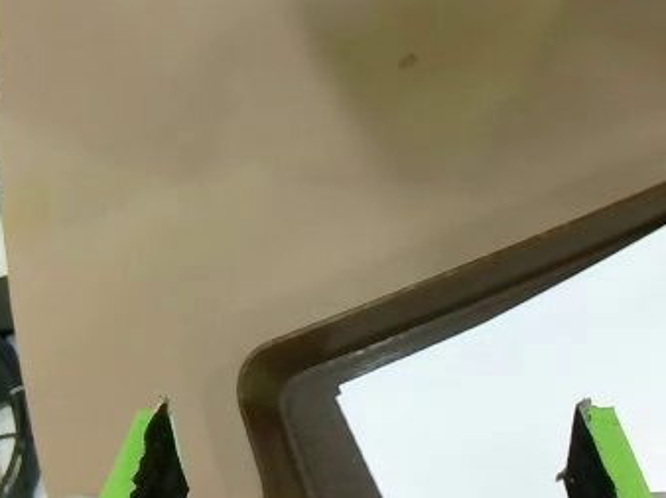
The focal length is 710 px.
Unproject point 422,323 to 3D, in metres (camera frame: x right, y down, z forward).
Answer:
(0.057, 0.049, 0.454)

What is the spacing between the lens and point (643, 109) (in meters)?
0.491

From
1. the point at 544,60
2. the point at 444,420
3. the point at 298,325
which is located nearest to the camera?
the point at 444,420

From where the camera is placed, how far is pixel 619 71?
1.662 ft

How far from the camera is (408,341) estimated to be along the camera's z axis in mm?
452

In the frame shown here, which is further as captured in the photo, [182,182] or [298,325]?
[182,182]

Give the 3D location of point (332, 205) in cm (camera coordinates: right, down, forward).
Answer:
(-0.1, -3.1, 50.6)

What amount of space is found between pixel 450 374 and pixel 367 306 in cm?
6.8

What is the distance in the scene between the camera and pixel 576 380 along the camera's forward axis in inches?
16.68

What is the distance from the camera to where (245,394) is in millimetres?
437

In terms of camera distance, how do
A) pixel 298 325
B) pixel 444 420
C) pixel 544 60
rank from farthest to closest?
pixel 544 60, pixel 298 325, pixel 444 420

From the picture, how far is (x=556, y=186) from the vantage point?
48.1cm

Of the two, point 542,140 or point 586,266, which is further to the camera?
point 542,140

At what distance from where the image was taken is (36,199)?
554 mm

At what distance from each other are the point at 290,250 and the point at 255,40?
7.69 inches

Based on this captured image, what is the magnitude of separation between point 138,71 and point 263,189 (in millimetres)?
172

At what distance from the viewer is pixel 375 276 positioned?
480 mm

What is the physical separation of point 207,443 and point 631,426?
0.894 feet

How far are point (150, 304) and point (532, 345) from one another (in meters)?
0.267

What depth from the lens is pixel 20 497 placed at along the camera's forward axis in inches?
23.69

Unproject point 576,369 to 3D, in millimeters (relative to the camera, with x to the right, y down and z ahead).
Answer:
(152, 77, 426)

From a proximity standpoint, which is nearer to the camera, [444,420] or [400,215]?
[444,420]

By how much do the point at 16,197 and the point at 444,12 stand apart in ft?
1.275
